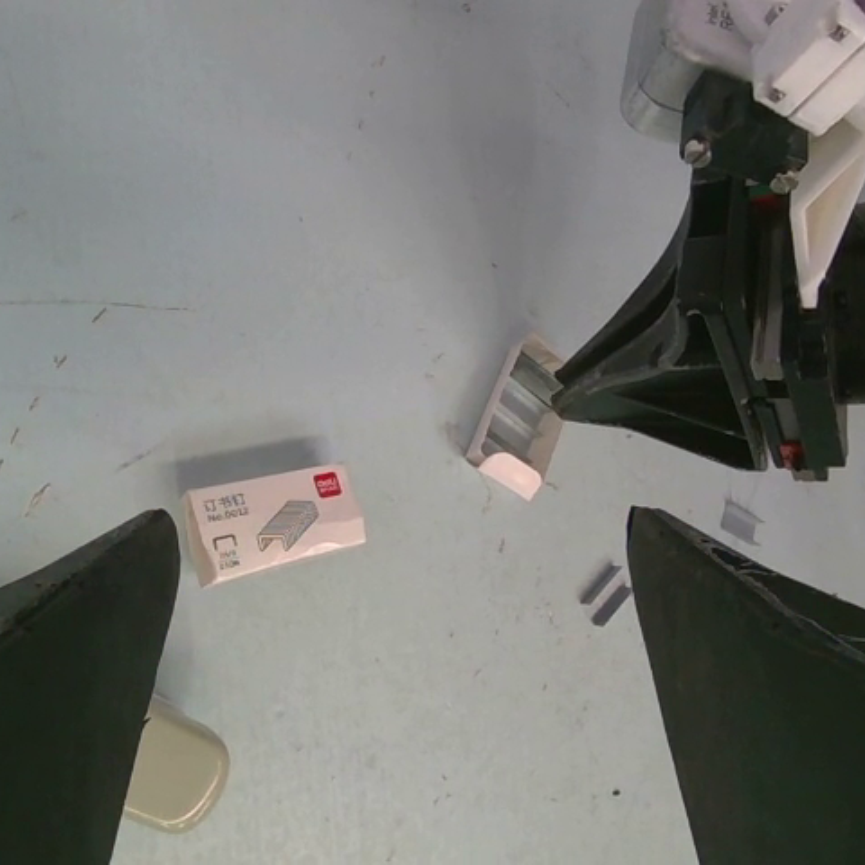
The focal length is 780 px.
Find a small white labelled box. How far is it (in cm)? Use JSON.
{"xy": [269, 521], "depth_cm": 24.7}
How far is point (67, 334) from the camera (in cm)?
24.1
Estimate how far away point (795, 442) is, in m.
0.231
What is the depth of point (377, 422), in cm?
29.5
